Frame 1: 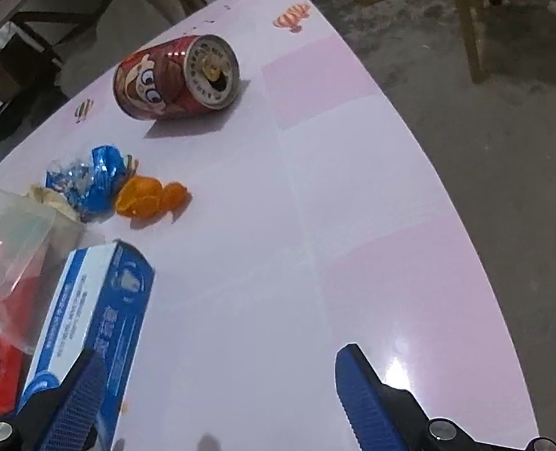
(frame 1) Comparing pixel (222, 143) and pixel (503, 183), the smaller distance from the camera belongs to pixel (222, 143).
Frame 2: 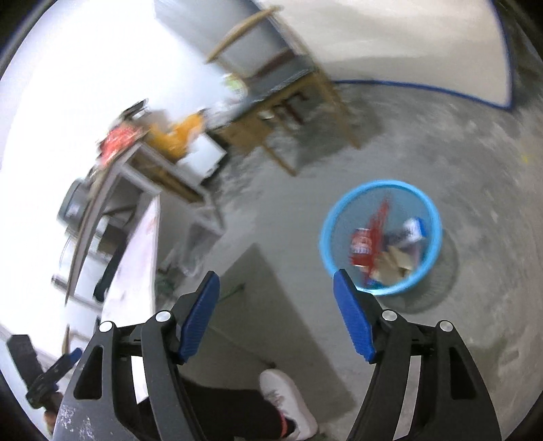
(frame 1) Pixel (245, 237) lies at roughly 20.8 cm from the camera.
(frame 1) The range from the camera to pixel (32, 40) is 154.0 cm.
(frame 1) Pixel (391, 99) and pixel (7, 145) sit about 113.2 cm from each other.
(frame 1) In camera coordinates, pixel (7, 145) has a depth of 98.0 cm.
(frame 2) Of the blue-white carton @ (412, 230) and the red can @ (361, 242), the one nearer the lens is the blue-white carton.
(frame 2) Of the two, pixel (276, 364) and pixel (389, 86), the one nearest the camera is pixel (276, 364).
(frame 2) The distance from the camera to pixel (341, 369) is 43.8 cm.
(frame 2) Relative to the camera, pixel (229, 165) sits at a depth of 158.1 cm.
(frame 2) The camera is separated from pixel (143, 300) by 28.7 cm.
